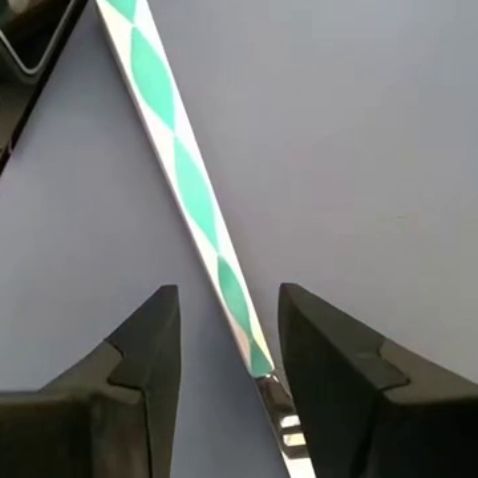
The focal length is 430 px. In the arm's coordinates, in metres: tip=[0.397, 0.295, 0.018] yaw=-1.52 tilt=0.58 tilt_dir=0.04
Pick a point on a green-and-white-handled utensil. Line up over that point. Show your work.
Green-and-white-handled utensil: at (221, 264)
Spot straight below the gripper: (217, 318)
Offset right in the image ≈ 0.001 m
Offset up in the image ≈ 0.016 m
Image right, in the arm's axes = (cos(yaw), sin(yaw)) = (cos(-1.52), sin(-1.52)) = (0.051, -0.999)
Image up, in the arm's axes = (-sin(yaw), cos(yaw)) = (0.999, 0.051)
Move = offset right × image right + offset up × image up = 0.001 × (0.051, -0.999) + 0.016 × (0.999, 0.051) = (0.016, 0.000) m
Goal = tip + move = (0.397, 0.295) + (0.016, 0.000) = (0.413, 0.295) m
Length of the move = √(0.016² + 0.000²) = 0.016 m
Already lined up (within 0.02 m)? 0.016 < 0.02, so yes
